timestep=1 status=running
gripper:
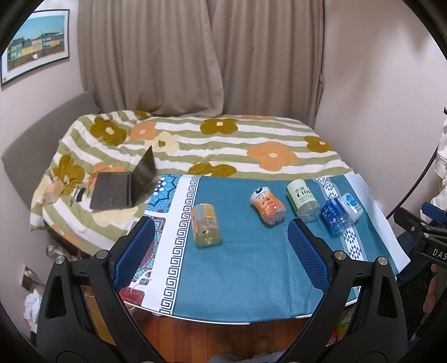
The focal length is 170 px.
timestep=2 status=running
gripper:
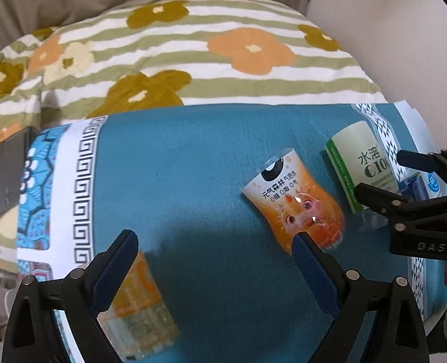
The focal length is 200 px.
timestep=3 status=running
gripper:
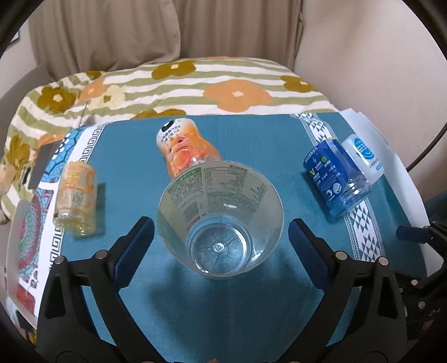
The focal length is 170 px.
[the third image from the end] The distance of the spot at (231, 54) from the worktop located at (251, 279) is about 147 cm.
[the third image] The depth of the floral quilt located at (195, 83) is 74 cm.
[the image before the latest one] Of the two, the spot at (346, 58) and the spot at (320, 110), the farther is the spot at (346, 58).
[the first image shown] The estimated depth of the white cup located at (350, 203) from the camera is 36 cm.
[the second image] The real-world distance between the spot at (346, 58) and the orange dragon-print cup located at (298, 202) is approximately 79 cm.
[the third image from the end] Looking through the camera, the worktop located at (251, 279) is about 29 cm away.
